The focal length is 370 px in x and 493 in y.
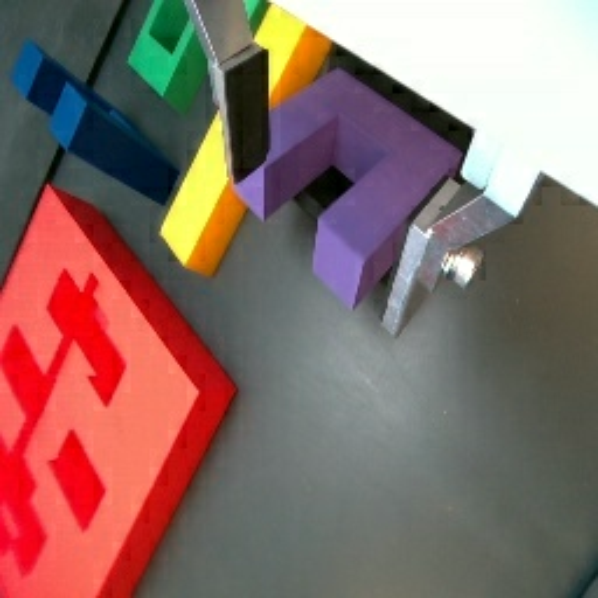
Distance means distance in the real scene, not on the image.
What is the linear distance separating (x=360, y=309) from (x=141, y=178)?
0.687 feet

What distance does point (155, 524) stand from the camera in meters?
0.295

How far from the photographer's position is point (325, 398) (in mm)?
273

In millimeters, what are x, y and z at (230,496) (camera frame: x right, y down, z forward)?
(-50, 119, 296)

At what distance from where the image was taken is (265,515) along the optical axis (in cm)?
28.3

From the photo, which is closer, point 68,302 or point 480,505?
point 480,505

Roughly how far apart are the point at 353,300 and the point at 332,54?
0.148 metres

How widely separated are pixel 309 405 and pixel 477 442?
115mm

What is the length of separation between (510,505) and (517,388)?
53 mm

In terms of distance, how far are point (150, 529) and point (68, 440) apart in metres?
0.113

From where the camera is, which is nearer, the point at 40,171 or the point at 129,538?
the point at 129,538

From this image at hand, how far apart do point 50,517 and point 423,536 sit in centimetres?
29.4

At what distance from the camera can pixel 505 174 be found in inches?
3.55

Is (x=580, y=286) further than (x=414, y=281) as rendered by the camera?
Yes

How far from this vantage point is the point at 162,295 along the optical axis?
336 mm

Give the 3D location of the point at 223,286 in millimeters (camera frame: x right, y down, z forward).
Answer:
(-60, -10, 318)

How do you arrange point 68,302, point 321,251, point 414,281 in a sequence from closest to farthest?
point 414,281 → point 321,251 → point 68,302

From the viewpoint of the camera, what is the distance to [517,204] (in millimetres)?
90

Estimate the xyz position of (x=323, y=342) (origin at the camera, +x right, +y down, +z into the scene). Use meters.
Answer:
(0.024, 0.023, 0.278)

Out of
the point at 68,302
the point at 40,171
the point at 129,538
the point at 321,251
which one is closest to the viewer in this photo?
the point at 321,251

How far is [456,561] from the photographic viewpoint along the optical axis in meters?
0.228

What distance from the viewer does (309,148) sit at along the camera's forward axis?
22.5 cm

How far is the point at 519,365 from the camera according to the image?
225 mm
